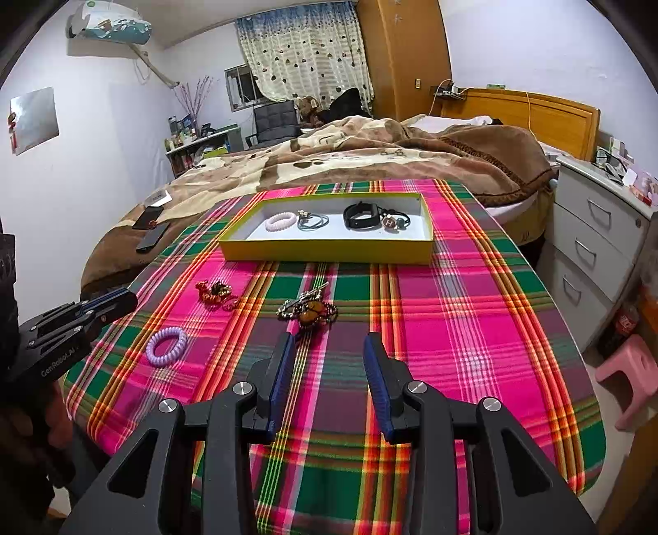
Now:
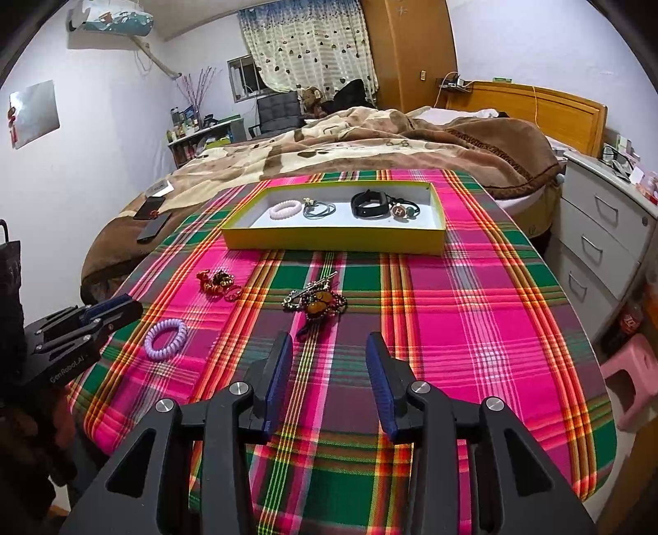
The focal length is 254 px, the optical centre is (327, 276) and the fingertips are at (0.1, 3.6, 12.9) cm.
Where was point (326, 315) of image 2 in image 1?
[318, 324]
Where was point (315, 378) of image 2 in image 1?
[307, 382]
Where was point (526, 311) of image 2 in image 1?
[512, 317]
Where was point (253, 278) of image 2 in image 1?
[249, 289]
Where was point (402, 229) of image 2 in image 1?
[392, 240]
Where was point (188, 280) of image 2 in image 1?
[187, 290]
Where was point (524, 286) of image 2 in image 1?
[510, 293]
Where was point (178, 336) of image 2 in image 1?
[179, 343]
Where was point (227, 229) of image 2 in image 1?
[224, 241]
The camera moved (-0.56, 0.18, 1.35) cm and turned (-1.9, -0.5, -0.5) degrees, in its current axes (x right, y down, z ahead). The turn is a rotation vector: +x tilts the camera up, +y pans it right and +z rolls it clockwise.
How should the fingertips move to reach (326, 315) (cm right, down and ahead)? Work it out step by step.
In image 1: (318, 324)
Lens distortion: small
With the camera's turn undone = (318, 324) rotated by (1.9, 0.5, 0.5) degrees = (320, 315)
Parallax in x = 320 - 326 = -6 px, too small to triangulate
Estimated depth ≈ 21.9 cm
Right of the camera = (x - centre x) * depth / focal length = (326 - 327) * 21.9 / 254 = -0.1 cm
Down from the camera = (y - centre y) * depth / focal length = (315 - 276) * 21.9 / 254 = 3.4 cm
From the fingertips = (right, down, depth) - fingertips = (-0.1, 3.4, 21.9) - (0.1, 3.6, 12.9) = (-0.2, -0.2, 9.0) cm
Would closing now pinch that exact spot? no
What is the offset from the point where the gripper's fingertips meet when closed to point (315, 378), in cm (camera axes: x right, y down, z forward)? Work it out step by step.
In image 1: (307, 382)
Lens distortion: small
With the camera's turn undone = (307, 382) rotated by (1.9, 0.5, 0.5) degrees = (309, 372)
Parallax in x = 309 - 315 = -6 px, too small to triangulate
Estimated depth ≈ 17.3 cm
Right of the camera ≈ -0.8 cm
Down from the camera ≈ 7.4 cm
From the fingertips = (right, down, depth) - fingertips = (-0.8, 7.4, 17.3) - (0.1, 3.6, 12.9) = (-0.9, 3.8, 4.4) cm
Would closing now pinch that exact spot? no
